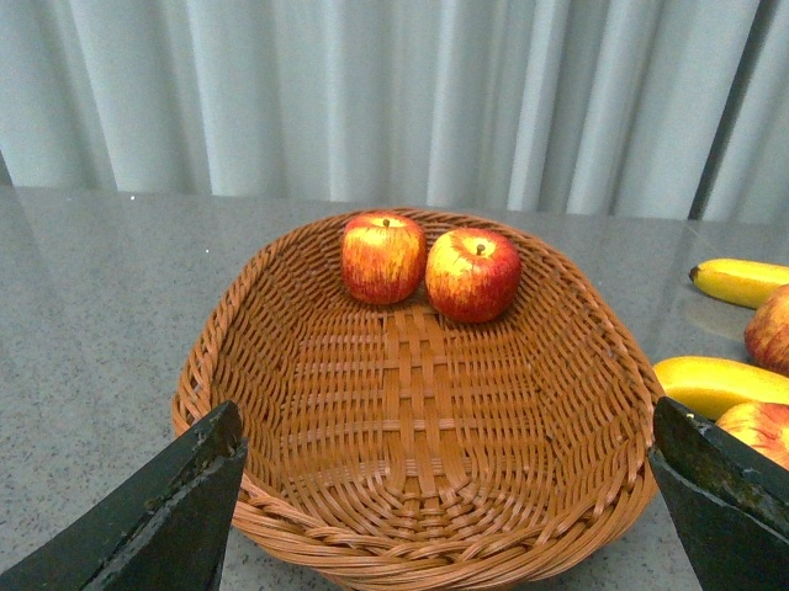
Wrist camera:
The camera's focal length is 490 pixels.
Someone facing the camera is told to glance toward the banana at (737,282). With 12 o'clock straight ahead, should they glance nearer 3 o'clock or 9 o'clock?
9 o'clock
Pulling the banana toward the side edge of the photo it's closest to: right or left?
right
